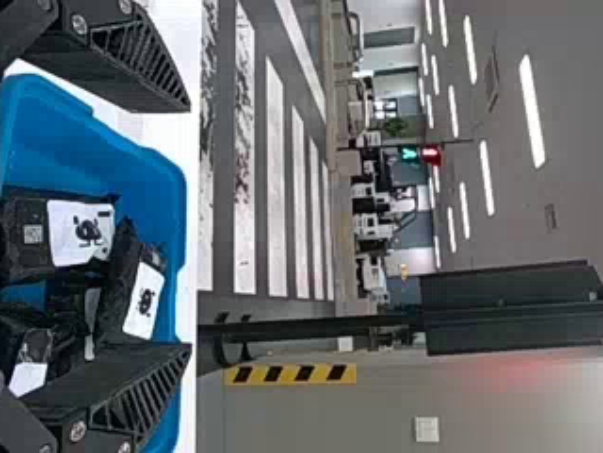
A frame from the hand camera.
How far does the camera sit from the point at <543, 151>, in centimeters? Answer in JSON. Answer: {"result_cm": 405.6}
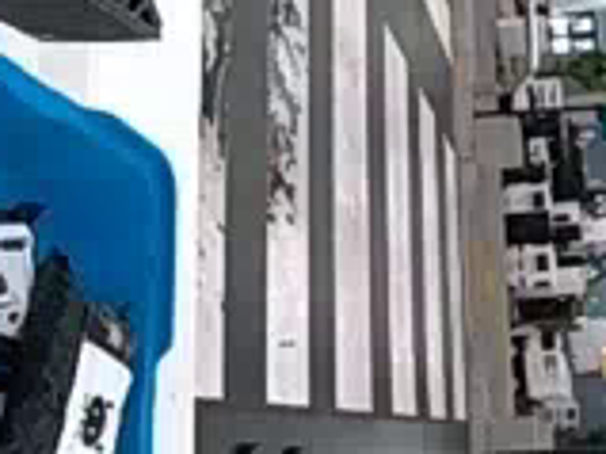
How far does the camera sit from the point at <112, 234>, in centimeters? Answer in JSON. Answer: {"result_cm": 51.7}
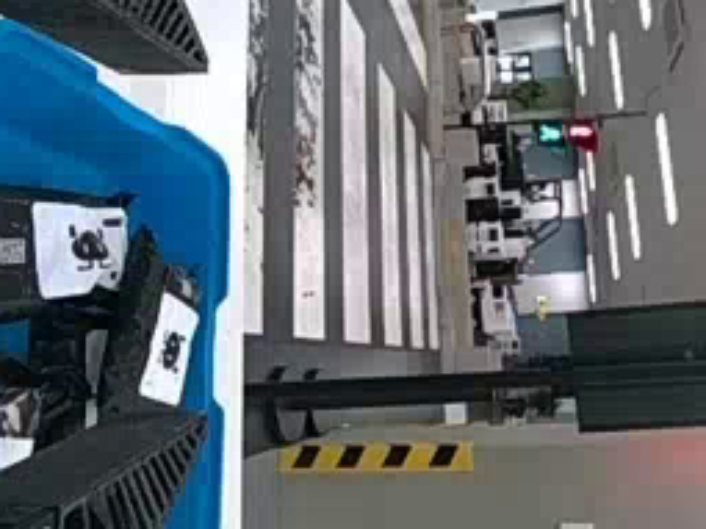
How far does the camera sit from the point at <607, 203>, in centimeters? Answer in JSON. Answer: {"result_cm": 720.6}
